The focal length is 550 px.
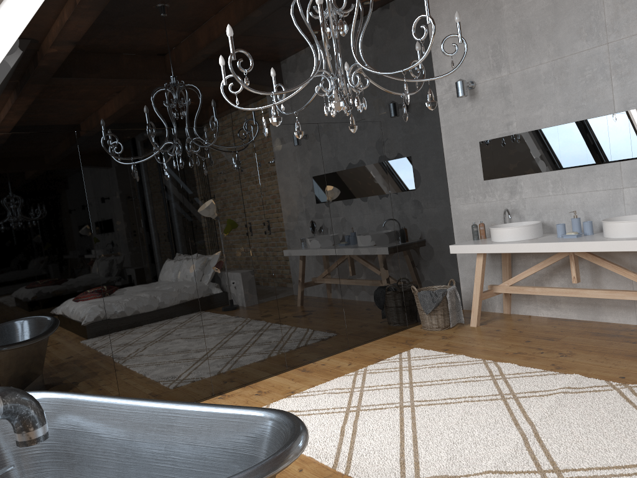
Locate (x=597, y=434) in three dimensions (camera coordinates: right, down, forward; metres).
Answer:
(1.37, 0.96, 2.70)

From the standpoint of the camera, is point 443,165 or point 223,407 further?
point 443,165

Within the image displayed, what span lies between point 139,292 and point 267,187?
1306 millimetres

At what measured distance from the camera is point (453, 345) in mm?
4560

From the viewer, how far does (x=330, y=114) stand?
4835mm

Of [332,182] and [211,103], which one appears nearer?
[211,103]

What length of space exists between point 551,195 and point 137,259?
3490mm

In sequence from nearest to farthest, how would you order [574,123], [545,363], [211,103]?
[545,363]
[211,103]
[574,123]

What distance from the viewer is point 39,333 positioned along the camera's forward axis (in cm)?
342

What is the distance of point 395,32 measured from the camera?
5.35 m

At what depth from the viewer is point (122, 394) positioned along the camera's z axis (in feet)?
12.2

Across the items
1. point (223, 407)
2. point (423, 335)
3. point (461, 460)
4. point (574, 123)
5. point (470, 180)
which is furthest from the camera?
point (470, 180)

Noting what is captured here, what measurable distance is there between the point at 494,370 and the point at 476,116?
2.60m

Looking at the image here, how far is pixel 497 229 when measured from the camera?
4.78 meters

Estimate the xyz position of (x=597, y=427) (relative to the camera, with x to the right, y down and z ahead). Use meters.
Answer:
(1.41, 0.95, 2.79)

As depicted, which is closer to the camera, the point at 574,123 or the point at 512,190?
the point at 574,123

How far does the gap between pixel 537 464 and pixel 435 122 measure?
12.6 feet

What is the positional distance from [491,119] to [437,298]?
1.77 m

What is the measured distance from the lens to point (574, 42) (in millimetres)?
4481

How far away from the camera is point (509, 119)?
16.6ft

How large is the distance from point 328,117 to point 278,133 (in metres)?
0.55

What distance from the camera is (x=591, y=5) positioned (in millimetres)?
4331

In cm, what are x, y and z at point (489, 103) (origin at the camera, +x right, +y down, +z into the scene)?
(161, -128, 519)
